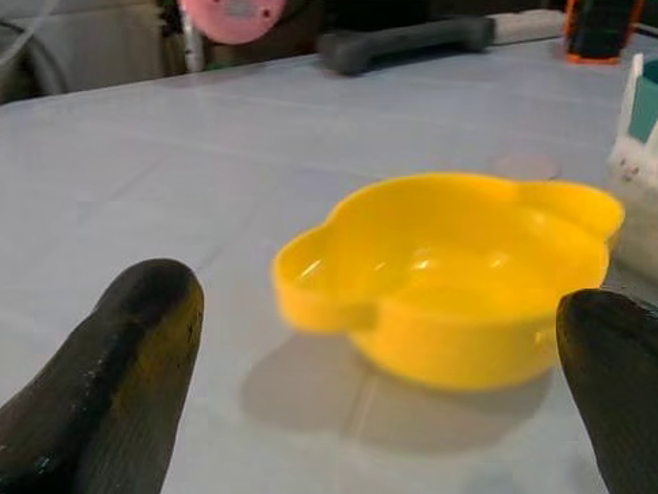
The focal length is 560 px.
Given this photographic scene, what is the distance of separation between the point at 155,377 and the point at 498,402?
166 mm

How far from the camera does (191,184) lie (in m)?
0.393

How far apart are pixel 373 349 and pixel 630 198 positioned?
0.147 metres

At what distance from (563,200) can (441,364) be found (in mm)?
100

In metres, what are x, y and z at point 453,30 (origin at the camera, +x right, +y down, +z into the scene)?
(0.136, -0.237, 0.609)

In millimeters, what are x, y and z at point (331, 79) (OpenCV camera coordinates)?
(2, -174, 580)

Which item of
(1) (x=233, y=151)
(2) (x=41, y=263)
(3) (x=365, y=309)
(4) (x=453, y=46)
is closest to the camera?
(3) (x=365, y=309)

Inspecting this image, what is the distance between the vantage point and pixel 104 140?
0.478 metres

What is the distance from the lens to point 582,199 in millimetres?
231

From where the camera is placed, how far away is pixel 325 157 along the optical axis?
41.6 centimetres

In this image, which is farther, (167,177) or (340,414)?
(167,177)

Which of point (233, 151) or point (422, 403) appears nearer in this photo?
point (422, 403)

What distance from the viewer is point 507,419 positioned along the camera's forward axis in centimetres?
20.3

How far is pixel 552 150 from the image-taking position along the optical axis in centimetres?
40.2

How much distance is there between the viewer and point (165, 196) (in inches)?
14.94

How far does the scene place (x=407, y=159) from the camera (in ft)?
1.328

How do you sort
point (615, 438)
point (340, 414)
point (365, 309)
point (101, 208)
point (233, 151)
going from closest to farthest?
point (615, 438) < point (365, 309) < point (340, 414) < point (101, 208) < point (233, 151)

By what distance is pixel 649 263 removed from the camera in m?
0.258

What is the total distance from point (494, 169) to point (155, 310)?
337 mm

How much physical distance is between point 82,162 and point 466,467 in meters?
0.378

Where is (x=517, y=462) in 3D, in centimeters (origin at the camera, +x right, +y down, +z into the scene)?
(6.6, 7.5, 18.8)

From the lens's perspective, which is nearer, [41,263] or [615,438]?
[615,438]

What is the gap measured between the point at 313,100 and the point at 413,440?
1.300ft
